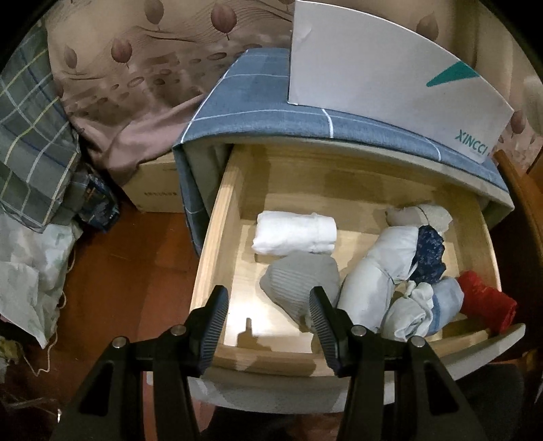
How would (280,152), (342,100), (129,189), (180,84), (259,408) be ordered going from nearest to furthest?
(259,408), (342,100), (280,152), (180,84), (129,189)

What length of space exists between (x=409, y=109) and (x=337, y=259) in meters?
0.201

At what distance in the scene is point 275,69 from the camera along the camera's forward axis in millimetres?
240

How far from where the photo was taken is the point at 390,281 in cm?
19.7

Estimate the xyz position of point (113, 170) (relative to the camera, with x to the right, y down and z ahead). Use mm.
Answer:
(-445, -183, 456)

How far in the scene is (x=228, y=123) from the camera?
15.6 centimetres

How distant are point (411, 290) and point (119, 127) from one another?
2.606 ft

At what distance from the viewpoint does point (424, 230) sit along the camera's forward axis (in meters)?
0.209

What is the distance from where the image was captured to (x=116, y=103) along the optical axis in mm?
393

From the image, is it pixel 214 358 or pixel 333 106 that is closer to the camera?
pixel 214 358

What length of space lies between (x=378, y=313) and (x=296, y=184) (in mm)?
216

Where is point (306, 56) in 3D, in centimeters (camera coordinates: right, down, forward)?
(3.3, -15.6, 13.1)

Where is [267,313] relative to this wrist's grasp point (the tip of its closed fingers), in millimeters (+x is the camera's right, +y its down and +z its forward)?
(-1, 56, 93)

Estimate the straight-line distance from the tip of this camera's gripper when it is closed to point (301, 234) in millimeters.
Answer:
102

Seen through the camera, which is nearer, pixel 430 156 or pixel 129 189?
pixel 430 156

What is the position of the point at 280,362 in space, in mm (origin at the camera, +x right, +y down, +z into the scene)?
(9, 96, 134)

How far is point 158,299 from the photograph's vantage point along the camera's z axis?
0.518 m

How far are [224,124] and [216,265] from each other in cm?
12.1

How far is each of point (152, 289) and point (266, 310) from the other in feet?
1.509

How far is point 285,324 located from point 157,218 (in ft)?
1.981

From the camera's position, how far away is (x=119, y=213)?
65.1 centimetres

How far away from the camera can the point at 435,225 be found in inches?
9.24

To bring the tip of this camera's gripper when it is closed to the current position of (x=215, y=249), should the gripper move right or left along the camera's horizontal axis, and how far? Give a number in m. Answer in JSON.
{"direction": "left", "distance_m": 0.047}

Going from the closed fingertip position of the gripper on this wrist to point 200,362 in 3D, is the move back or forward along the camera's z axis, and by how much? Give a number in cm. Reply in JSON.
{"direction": "back", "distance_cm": 6.5}

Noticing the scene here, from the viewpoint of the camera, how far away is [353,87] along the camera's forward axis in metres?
0.150

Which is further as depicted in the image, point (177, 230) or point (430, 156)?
point (177, 230)

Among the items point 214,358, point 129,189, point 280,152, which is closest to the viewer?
point 214,358
